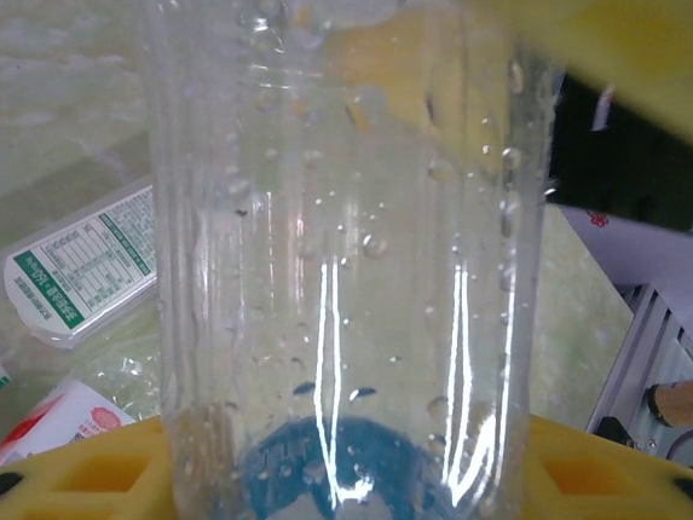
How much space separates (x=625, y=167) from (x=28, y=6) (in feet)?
1.183

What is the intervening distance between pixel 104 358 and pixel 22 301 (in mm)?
74

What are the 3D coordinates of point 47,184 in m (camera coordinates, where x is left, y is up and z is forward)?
(0.177, 0.045, 0.275)

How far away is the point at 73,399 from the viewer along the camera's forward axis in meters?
0.203

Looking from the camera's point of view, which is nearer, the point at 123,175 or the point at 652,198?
the point at 652,198

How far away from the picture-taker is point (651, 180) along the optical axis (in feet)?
0.377

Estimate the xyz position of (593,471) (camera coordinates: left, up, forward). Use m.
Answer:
(-0.038, -0.032, 0.073)

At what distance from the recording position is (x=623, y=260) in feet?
2.018

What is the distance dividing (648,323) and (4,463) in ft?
2.084

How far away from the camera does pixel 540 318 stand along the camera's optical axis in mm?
474

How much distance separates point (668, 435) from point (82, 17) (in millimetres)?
665

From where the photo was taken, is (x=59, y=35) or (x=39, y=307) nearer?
(x=39, y=307)

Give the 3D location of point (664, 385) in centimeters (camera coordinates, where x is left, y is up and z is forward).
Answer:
(-34.4, -13.5, 52.0)

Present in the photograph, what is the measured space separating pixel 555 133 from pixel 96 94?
0.950 feet

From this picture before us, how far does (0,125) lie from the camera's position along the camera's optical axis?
0.271 metres

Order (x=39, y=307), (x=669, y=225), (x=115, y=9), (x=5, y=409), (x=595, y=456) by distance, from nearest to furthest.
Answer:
(x=595, y=456) < (x=669, y=225) < (x=39, y=307) < (x=5, y=409) < (x=115, y=9)

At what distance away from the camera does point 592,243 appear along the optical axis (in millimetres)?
628

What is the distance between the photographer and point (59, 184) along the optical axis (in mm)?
279

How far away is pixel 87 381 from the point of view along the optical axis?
256mm

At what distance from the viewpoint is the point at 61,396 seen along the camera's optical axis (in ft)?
0.672

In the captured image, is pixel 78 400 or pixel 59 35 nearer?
pixel 78 400

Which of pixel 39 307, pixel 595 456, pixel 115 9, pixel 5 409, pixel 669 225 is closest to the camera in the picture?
pixel 595 456

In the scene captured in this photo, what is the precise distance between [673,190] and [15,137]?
0.322m
